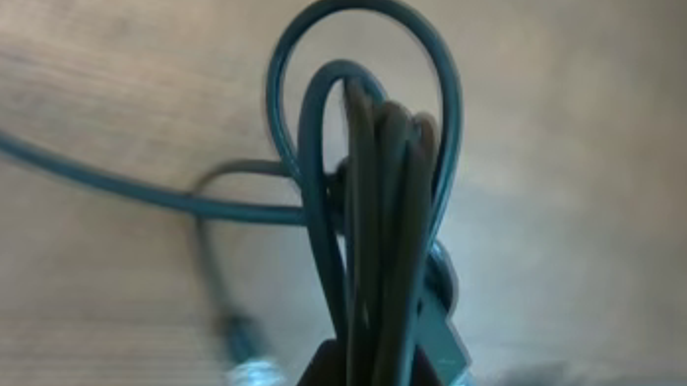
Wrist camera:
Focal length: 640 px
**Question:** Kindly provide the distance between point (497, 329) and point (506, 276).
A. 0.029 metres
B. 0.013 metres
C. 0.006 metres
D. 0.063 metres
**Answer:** A

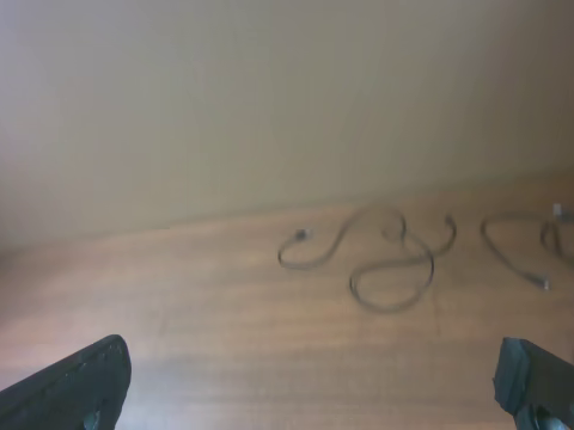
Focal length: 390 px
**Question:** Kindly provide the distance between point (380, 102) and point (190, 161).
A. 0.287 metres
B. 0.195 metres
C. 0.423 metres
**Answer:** C

